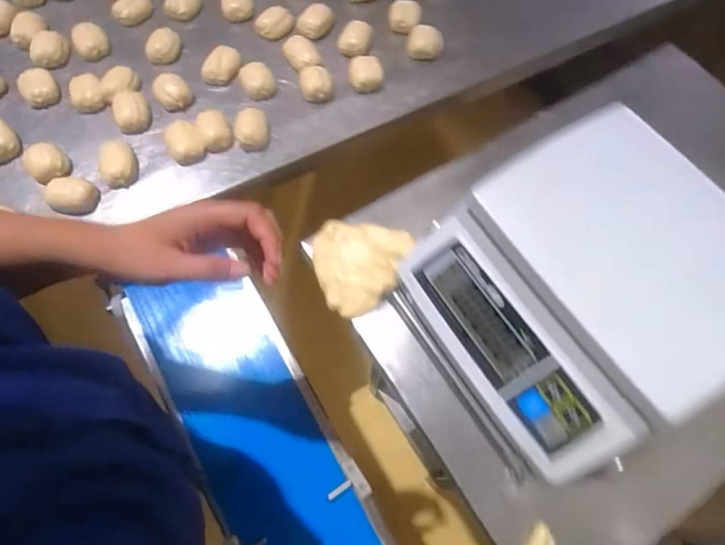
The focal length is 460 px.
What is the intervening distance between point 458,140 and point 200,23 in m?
0.485

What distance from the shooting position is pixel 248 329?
66.0 centimetres

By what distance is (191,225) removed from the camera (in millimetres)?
327

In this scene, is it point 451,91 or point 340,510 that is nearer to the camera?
point 340,510

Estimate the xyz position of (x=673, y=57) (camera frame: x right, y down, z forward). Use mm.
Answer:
(391, -270, 580)

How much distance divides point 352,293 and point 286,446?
257mm

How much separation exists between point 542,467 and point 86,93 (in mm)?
756

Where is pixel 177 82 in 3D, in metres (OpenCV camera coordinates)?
(-0.274, -0.283, 0.686)

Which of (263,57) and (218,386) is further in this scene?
(263,57)

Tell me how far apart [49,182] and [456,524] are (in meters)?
1.189

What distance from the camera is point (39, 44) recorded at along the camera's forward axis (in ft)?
2.376

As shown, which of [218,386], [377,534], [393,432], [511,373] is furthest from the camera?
[393,432]

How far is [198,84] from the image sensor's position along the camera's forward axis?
2.356 ft

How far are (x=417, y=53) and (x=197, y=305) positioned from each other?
1.701ft

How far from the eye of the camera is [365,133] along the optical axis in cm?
68.6

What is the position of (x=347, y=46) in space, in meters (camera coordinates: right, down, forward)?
(-0.024, -0.354, 0.724)

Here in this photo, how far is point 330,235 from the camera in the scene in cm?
50.8

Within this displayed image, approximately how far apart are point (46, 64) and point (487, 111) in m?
0.660

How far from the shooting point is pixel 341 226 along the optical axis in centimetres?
51.1

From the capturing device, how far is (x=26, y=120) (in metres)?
0.653

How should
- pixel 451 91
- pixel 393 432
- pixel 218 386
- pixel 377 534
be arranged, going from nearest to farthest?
pixel 377 534 → pixel 218 386 → pixel 451 91 → pixel 393 432

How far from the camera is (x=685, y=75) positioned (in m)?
0.574

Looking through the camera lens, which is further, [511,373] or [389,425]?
[389,425]
